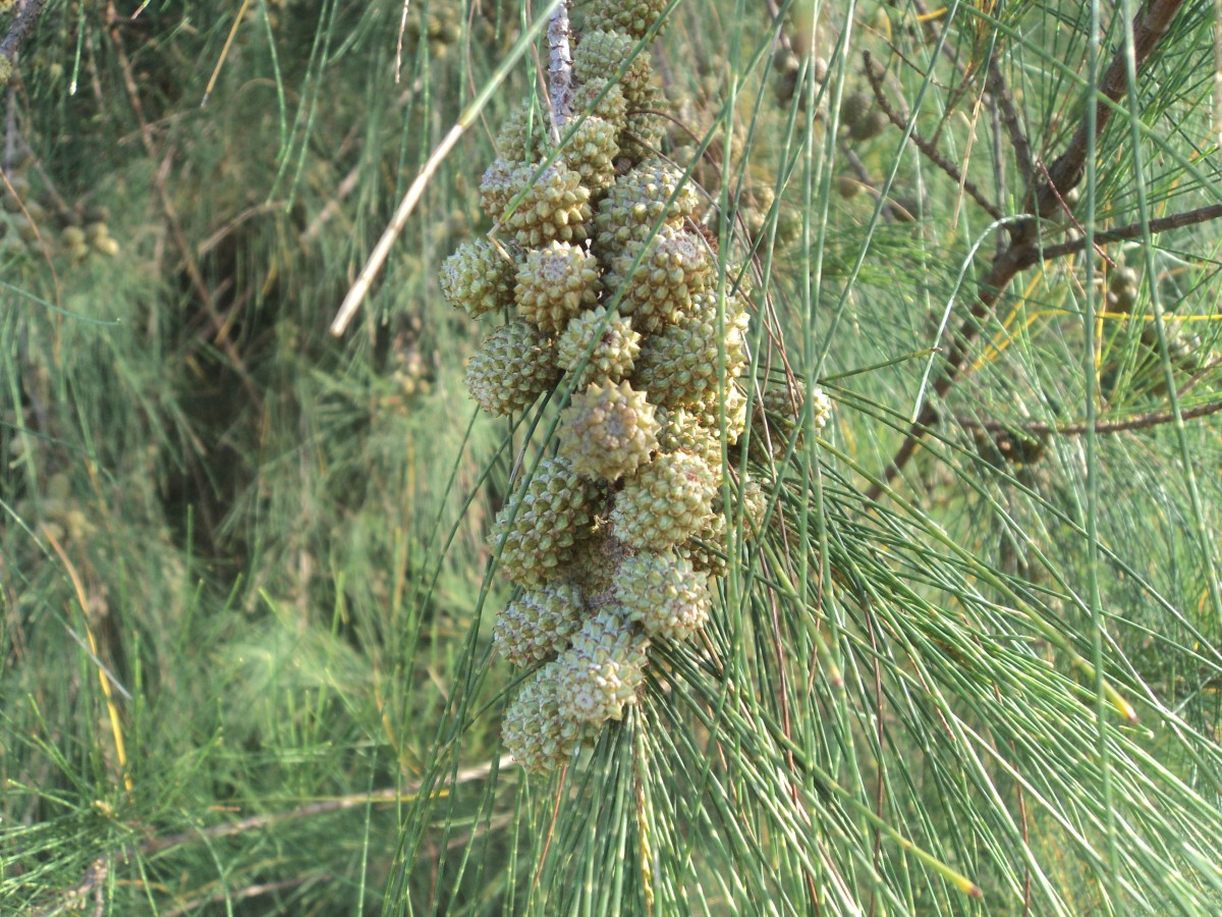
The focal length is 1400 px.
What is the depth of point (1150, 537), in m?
0.316
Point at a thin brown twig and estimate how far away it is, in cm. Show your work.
Location: (924, 142)
Edge pixels: (863, 53), (995, 219)
Apparent span = √((995 − 863)² + (219 − 53)²) = 212 px
Physical span ≈ 4.5 cm
Depth = focal length × physical span ÷ apparent span = 1400 × 4.5 ÷ 212 = 29.7 cm
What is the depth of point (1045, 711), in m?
0.208
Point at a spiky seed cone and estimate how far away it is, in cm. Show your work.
Location: (544, 524)
Edge pixels: (513, 581), (572, 466)
Apparent span = √((572 − 513)² + (581 − 466)²) = 129 px
Physical span ≈ 2.0 cm
Depth = focal length × physical span ÷ apparent span = 1400 × 2.0 ÷ 129 = 21.7 cm
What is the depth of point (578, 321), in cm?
20.9
